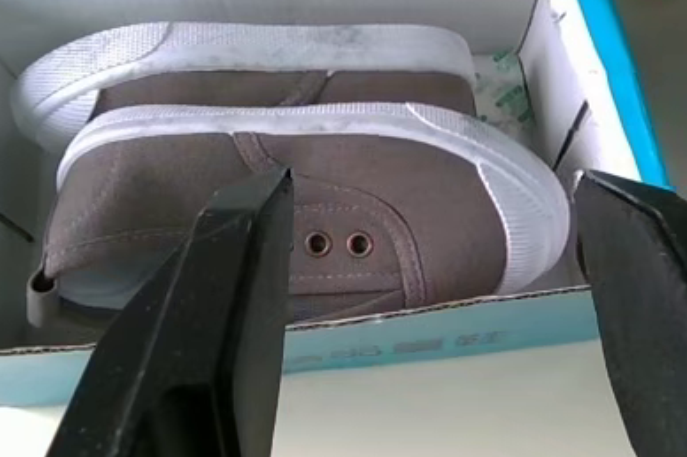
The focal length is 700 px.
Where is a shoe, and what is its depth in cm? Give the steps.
Pixel: (231, 64)
Endpoints: (11, 100), (463, 39)
Apparent size = sqrt((463 - 11)^2 + (100 - 39)^2) = 456 px
Physical size: about 13.9 cm
Distance from the camera = focal length * physical size / apparent size = 700 * 13.9 / 456 = 21.3 cm
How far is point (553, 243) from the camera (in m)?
0.194
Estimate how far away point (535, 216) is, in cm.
19.2
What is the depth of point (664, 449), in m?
0.073
